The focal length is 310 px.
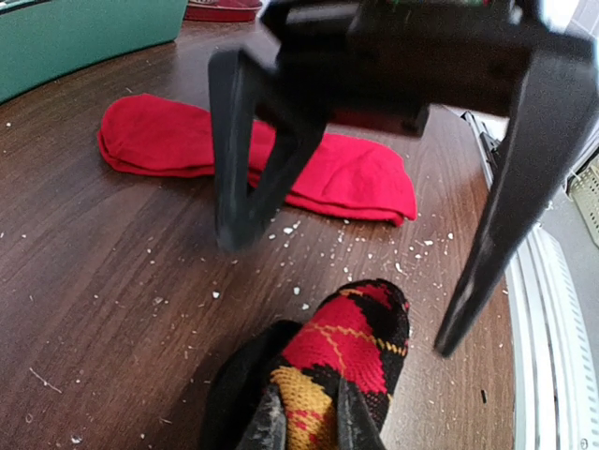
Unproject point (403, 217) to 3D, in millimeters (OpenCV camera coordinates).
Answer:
(69, -12, 220)

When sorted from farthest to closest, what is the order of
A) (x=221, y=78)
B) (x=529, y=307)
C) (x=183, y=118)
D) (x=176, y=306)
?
1. (x=529, y=307)
2. (x=183, y=118)
3. (x=176, y=306)
4. (x=221, y=78)

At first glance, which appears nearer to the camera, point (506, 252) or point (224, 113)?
point (506, 252)

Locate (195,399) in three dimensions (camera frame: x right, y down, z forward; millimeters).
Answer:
(-46, 67, 110)

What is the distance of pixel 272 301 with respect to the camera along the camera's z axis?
152mm

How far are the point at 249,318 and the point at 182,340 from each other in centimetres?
3.3

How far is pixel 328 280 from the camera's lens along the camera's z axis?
17.3 centimetres

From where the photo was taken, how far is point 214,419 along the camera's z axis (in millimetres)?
88

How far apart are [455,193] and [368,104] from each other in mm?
222

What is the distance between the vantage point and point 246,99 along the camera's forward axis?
10.4 cm

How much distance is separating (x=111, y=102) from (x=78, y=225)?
0.422 ft

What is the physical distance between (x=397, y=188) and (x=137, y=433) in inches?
8.49

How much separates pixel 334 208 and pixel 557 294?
0.26 meters

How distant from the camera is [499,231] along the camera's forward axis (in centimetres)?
6.1

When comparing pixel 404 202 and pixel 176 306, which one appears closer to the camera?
pixel 176 306

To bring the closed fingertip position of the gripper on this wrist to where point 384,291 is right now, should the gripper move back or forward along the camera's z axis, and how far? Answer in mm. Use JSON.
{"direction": "forward", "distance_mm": 22}

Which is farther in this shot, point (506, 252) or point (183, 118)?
point (183, 118)

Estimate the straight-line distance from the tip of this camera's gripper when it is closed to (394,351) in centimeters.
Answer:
3.3

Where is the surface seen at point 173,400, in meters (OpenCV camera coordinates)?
(-0.054, 0.067, 0.106)

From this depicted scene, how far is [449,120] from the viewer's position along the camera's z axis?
469mm

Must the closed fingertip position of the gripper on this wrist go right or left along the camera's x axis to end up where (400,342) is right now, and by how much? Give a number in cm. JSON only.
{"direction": "right", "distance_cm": 3.3}

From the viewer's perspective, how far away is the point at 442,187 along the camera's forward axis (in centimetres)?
29.5

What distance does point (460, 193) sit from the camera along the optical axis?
30.5 centimetres

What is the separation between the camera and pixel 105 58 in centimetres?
23.8

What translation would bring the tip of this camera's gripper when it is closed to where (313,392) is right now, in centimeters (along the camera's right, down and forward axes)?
(0.0, -0.7, -1.2)

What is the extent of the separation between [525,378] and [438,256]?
11.6 centimetres

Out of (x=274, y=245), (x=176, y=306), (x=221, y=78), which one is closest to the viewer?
(x=221, y=78)
